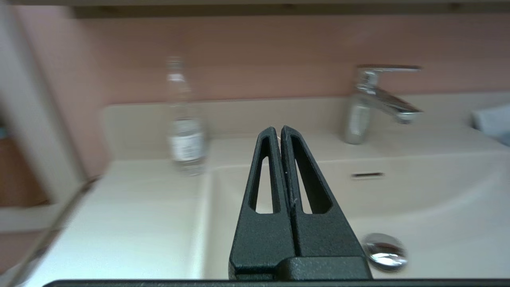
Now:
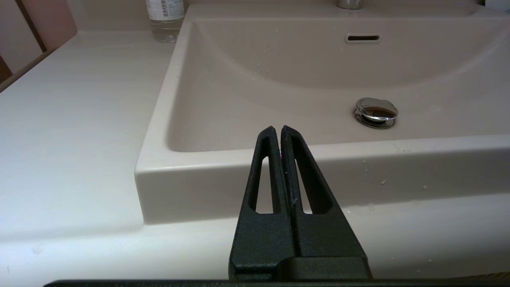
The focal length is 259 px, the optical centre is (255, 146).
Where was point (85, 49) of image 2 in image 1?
[119, 188]
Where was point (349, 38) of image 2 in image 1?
[354, 175]
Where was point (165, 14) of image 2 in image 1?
[188, 156]
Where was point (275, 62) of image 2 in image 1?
hidden
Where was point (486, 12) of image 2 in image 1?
[480, 145]
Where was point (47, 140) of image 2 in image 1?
out of view
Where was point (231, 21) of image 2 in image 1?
[247, 167]
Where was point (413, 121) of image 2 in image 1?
[422, 263]
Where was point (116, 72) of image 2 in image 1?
[146, 222]
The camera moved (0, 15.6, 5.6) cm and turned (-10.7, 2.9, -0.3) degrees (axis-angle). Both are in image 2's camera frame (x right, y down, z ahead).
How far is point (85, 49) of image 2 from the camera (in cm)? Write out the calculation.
Match in image 1: (119, 188)
Lens distortion: small
With the camera's turn undone = (119, 188) rotated by (10.7, -2.9, 0.3) degrees = (104, 139)
Disparity in y = 139 - 49 = 90 px
Pixels from centre = 139 - 146 = -7 px
Depth = (focal length * move down - pixels from centre * move ahead) / disparity = (259 * 15.6 - (-7) * 5.6) / 90 = (4040.4 - (-39.2)) / 90 = 4079.6 / 90 = 45.3 cm
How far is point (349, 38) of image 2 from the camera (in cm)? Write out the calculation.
Match in image 1: (354, 175)
Lens distortion: small
With the camera's turn undone = (354, 175) rotated by (10.7, -2.9, 0.3) degrees = (339, 127)
Disparity in y = 127 - 38 = 89 px
Pixels from centre = 127 - 146 = -19 px
Depth = (focal length * move down - pixels from centre * move ahead) / disparity = (259 * 15.6 - (-19) * 5.6) / 89 = (4040.4 - (-106.4)) / 89 = 4146.8 / 89 = 46.6 cm
